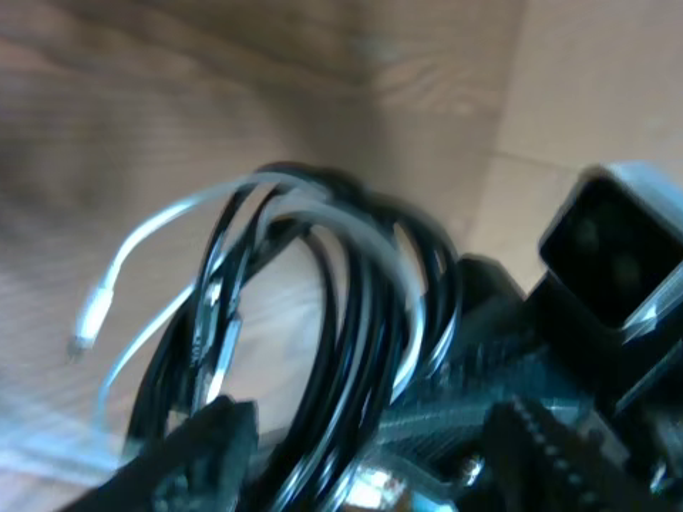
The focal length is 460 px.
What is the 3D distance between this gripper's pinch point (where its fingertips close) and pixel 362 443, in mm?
31

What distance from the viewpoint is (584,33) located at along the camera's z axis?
70.7 centimetres

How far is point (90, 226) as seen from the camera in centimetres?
21.9

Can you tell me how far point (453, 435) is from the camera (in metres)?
0.135

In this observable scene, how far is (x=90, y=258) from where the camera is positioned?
0.224 meters

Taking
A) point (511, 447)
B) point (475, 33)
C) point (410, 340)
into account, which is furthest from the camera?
point (475, 33)

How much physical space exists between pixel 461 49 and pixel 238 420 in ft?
1.833

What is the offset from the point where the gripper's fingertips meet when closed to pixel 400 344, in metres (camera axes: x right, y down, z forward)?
(0.011, -0.009, 0.035)

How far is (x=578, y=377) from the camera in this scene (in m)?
0.150

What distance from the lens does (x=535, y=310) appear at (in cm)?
16.5

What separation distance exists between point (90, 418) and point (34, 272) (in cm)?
9.1

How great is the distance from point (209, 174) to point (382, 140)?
8.46 inches

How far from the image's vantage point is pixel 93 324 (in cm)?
23.6

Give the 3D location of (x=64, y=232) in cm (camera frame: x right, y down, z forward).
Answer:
(-12.1, -1.0, 21.0)

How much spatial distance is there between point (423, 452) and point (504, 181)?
77.2cm

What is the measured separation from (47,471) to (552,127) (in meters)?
0.802

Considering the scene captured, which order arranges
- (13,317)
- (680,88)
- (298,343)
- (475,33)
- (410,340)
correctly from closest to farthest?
(410,340)
(13,317)
(298,343)
(475,33)
(680,88)

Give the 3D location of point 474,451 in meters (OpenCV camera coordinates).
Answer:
(0.042, 0.061, 0.141)

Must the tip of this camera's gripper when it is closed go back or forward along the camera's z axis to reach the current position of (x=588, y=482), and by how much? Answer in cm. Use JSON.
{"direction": "back", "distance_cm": 3.6}

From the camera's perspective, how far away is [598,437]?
14.4 cm

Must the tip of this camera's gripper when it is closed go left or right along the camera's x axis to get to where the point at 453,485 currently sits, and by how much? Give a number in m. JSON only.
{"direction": "right", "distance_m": 0.031}

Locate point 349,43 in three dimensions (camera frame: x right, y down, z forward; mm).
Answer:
(6, -160, 348)

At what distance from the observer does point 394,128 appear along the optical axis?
45.8cm

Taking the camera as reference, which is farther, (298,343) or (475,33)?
(475,33)

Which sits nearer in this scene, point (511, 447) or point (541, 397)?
point (511, 447)

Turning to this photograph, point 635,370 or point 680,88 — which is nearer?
point 635,370
